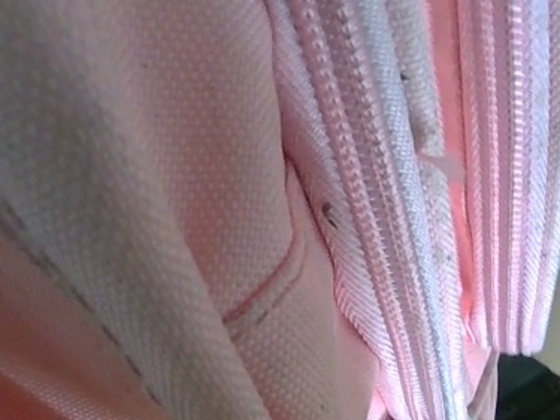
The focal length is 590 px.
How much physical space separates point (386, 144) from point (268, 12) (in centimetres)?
2.1

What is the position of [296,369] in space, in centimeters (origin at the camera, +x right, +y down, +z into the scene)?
(0.2, 1.8, 6.5)

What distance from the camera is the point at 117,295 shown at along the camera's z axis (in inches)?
1.99

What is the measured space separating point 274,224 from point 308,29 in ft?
0.068

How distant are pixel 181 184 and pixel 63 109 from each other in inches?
0.65

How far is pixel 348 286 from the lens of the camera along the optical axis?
0.086 m

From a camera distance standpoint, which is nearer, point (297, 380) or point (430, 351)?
point (297, 380)

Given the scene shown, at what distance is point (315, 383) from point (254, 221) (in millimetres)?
21

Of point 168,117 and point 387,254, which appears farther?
point 387,254

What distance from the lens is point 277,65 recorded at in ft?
0.219

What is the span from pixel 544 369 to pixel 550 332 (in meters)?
0.632

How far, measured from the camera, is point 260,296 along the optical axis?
63 millimetres

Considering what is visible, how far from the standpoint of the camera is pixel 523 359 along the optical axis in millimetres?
280

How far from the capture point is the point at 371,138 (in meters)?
0.072

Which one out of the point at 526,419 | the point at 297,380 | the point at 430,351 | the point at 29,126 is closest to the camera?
the point at 29,126

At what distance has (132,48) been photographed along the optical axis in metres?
0.053

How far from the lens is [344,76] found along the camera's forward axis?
6.8 centimetres

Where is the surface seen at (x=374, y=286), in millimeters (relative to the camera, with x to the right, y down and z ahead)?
(14, 11, 85)

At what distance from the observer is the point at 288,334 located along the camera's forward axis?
6.5cm

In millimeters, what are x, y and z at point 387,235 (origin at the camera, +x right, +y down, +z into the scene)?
(15, 4, 80)

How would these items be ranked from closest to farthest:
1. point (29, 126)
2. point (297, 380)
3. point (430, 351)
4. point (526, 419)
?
1. point (29, 126)
2. point (297, 380)
3. point (430, 351)
4. point (526, 419)
